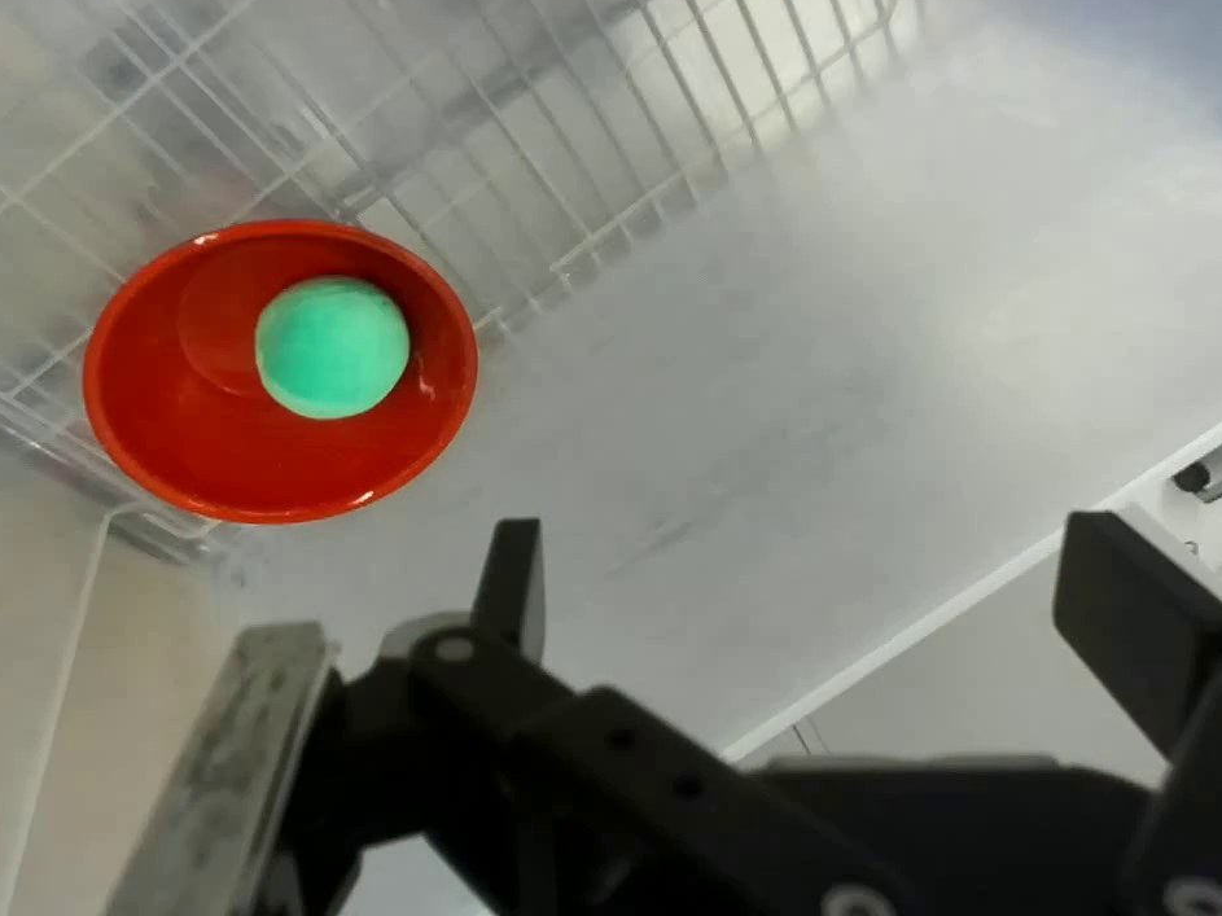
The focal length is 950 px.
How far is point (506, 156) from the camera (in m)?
0.42
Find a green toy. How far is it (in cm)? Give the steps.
Pixel: (332, 349)
Edge pixels: (255, 352), (410, 344)
Size in pixels = sqrt((410 - 255)^2 + (352 - 344)^2) = 155 px
Physical size ≈ 6.5 cm
Distance from the camera = focal length * physical size / size in pixels = 950 * 6.5 / 155 = 39.8 cm
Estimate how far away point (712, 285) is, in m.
0.51
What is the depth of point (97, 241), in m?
0.39
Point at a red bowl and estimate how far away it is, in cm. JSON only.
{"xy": [209, 429], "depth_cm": 43.8}
